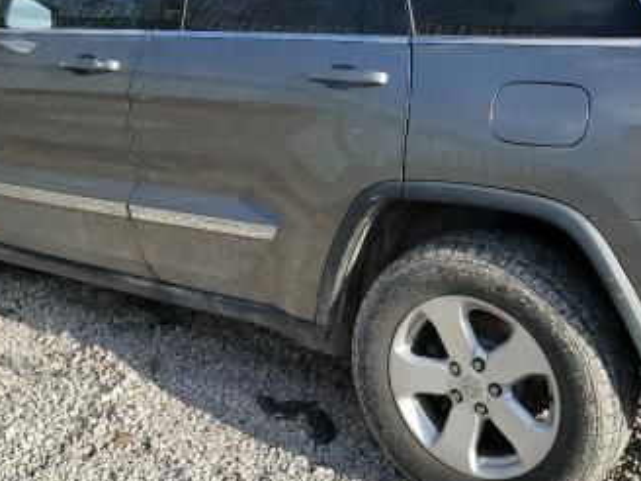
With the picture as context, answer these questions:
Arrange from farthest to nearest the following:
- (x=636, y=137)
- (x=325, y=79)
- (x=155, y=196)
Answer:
(x=155, y=196)
(x=325, y=79)
(x=636, y=137)

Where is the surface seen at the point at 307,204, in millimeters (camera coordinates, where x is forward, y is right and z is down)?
(2809, -36, -107)

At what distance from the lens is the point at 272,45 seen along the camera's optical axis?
2.84 metres

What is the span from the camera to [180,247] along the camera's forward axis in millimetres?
3193

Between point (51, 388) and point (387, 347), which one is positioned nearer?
point (387, 347)

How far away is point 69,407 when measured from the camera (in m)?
3.44

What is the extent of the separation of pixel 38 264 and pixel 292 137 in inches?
56.7

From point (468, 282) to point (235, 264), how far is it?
2.77 feet

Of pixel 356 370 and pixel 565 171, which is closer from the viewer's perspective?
pixel 565 171

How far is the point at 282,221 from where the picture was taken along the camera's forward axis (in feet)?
9.48

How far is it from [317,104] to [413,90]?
0.31m

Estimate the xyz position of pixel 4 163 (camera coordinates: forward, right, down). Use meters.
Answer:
(3.62, -1.17, -0.29)

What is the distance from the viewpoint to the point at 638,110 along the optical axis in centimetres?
222

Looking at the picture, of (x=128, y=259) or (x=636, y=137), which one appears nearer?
(x=636, y=137)

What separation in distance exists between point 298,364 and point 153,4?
56.3 inches

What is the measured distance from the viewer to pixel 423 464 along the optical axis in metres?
2.79

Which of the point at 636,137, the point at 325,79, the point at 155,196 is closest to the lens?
the point at 636,137

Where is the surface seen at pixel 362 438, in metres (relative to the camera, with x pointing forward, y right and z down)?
(3.20, 0.14, 0.64)

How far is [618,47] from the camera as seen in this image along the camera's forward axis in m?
2.28

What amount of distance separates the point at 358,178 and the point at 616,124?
746mm

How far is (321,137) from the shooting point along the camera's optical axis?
2.72m

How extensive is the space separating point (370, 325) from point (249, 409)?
81 cm

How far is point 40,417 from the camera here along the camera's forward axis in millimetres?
3379
